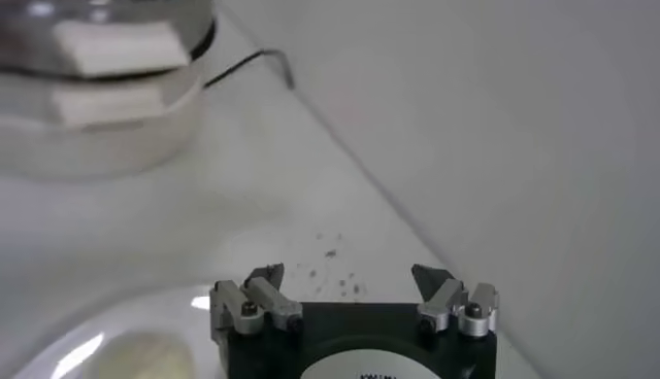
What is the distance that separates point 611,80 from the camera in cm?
32.2

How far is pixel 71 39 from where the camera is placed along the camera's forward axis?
24.3 centimetres

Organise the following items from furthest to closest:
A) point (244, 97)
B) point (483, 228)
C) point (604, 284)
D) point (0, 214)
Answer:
point (244, 97), point (483, 228), point (604, 284), point (0, 214)

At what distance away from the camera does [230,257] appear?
397mm

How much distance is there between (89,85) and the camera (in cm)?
27.6

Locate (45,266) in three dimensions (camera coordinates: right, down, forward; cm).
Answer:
(-27.7, 7.2, 32.2)

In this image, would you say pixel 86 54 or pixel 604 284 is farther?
pixel 604 284

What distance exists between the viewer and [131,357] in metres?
0.294

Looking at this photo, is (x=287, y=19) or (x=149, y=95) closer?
(x=149, y=95)

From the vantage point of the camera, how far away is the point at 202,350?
1.054 ft

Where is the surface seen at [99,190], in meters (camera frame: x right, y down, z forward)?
(-0.272, -0.001, 0.389)

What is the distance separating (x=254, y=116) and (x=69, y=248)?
31.9cm

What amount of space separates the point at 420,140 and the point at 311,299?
10.67 inches

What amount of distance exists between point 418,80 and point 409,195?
6.90 inches

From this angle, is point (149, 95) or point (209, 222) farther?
point (209, 222)

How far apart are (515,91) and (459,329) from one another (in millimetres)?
332

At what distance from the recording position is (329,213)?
49.6 cm

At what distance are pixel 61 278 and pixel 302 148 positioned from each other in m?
0.354

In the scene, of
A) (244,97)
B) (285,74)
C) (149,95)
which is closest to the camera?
(149,95)

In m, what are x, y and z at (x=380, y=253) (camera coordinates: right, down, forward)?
(0.066, 0.090, 0.483)

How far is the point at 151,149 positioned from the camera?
41.9cm

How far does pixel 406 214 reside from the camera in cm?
55.4

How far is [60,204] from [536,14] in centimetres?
54.4
